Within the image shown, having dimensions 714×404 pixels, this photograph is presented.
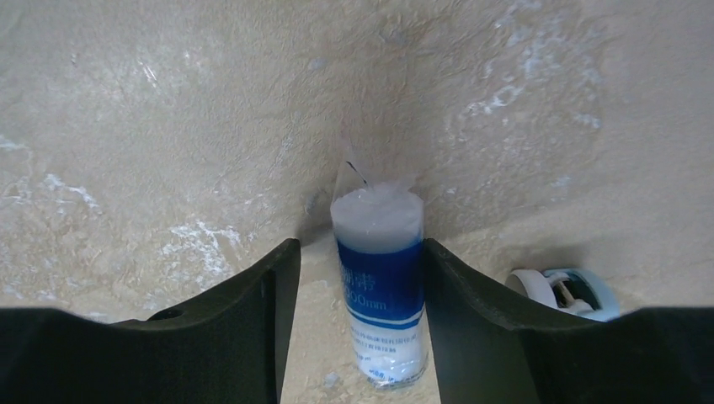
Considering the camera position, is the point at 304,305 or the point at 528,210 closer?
the point at 528,210

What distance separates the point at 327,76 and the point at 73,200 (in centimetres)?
11.2

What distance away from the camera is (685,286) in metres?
0.17

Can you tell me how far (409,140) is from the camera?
0.13 meters

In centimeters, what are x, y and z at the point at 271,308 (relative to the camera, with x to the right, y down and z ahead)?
(-2.5, 2.7, 10.0)

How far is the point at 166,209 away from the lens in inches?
5.70

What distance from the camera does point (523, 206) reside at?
0.15 metres

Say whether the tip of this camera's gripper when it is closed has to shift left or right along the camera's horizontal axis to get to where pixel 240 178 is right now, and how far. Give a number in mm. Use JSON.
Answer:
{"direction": "left", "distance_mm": 45}

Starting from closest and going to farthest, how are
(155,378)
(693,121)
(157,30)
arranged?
(155,378)
(157,30)
(693,121)

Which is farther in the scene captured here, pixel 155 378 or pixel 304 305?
pixel 304 305

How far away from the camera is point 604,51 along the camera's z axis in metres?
0.12

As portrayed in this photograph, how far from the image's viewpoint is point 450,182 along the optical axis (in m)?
0.14

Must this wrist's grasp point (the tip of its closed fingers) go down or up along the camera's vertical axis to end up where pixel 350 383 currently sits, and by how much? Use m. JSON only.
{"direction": "down", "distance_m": 0.085}

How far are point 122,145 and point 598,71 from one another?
16.7 cm

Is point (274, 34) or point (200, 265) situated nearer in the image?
point (274, 34)

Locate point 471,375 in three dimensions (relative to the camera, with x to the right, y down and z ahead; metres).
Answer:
(0.024, 0.037, 0.079)

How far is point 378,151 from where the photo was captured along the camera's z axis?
134 millimetres

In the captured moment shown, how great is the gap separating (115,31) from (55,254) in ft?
0.34

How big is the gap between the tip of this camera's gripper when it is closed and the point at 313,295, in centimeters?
4.0

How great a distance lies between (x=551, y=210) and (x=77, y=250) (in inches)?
7.86

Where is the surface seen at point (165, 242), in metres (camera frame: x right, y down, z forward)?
(-0.084, 0.015, 0.153)

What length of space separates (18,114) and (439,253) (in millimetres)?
150

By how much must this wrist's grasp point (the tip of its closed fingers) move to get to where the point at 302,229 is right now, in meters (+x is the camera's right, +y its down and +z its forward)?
(-0.024, -0.006, 0.002)

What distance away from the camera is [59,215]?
0.14 meters

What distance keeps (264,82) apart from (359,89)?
0.102 feet

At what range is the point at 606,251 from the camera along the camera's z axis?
16.1cm

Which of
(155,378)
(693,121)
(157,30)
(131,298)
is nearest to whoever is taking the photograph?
(155,378)
